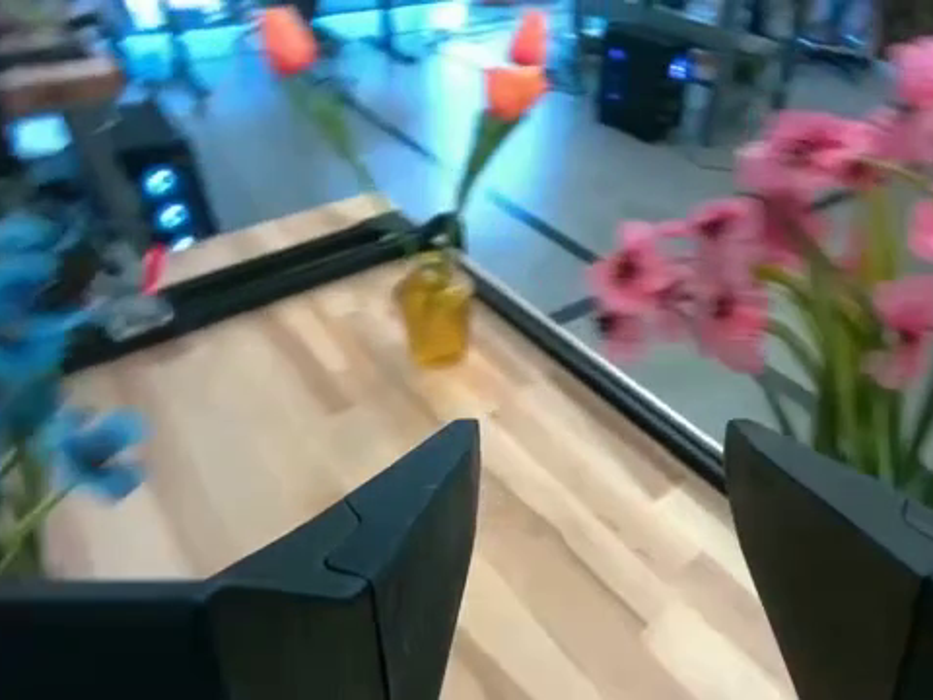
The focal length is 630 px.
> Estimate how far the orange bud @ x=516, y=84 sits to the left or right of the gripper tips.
3.9 centimeters left
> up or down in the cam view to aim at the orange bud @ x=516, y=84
Up
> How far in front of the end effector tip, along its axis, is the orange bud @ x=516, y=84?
35.9 centimeters
